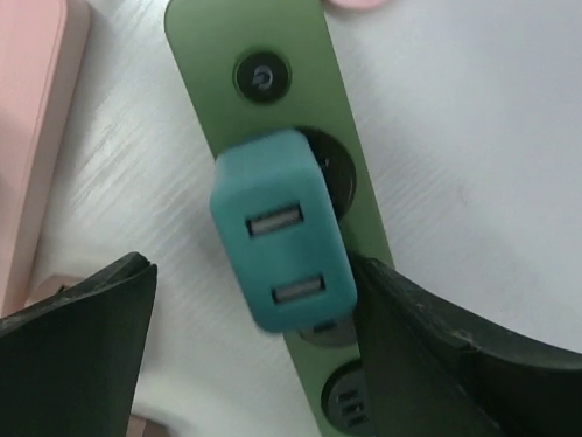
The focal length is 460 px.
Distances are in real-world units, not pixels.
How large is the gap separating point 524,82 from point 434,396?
0.447 ft

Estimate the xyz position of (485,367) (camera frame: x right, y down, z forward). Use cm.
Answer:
(2.6, 2.0, 6.3)

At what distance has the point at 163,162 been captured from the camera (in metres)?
0.167

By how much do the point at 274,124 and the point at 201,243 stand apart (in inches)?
2.51

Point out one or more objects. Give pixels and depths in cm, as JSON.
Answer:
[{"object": "teal USB plug", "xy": [284, 248], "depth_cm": 10.1}, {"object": "green power strip", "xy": [244, 16], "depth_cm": 12.7}]

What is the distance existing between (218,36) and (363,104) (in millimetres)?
62

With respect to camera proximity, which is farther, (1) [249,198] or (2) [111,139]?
(2) [111,139]

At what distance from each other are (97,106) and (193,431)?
5.93 inches

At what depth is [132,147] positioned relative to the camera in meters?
0.164

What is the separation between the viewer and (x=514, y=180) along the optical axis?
0.185 meters

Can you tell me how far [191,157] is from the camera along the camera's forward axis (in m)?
0.167

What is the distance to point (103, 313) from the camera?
0.098 m

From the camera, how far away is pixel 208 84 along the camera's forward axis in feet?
0.436

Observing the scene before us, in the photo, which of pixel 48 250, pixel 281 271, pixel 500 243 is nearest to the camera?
pixel 281 271

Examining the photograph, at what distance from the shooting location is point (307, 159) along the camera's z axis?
0.102m

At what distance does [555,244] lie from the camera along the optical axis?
0.649ft

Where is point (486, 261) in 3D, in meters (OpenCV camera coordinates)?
(0.081, 0.018, 0.197)

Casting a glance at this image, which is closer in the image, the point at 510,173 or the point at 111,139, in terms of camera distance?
the point at 111,139
